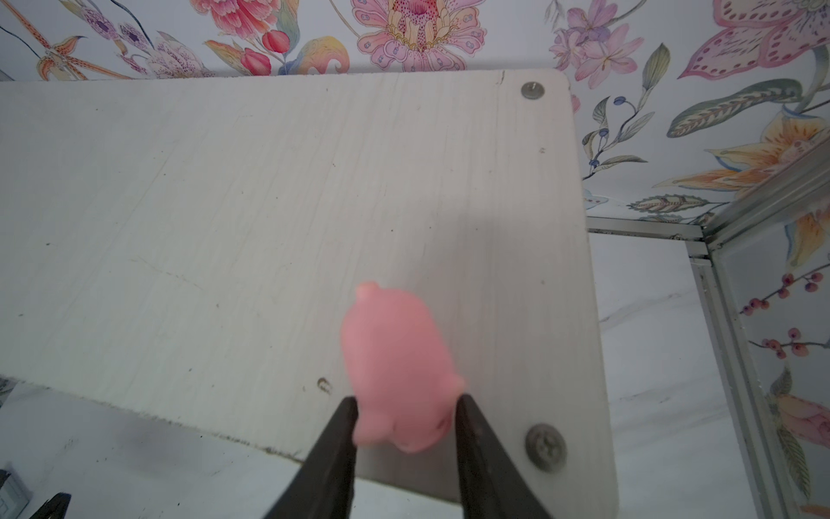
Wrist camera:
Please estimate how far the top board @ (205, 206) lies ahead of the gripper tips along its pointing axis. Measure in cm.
approximately 9.0 cm
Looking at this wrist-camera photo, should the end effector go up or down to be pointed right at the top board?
up
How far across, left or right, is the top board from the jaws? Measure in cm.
11.2 cm left
